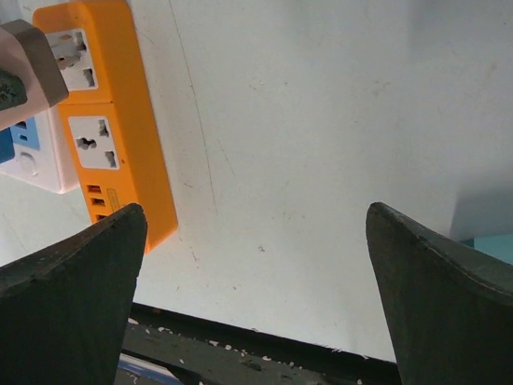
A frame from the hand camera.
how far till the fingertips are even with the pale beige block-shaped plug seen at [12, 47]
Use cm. 7.9
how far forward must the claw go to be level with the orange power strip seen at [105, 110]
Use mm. 88
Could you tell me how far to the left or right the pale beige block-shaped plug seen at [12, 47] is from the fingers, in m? 0.113 to the left
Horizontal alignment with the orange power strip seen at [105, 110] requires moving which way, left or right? left
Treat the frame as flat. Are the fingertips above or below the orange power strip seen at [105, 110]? below
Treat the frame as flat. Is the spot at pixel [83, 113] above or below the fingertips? above
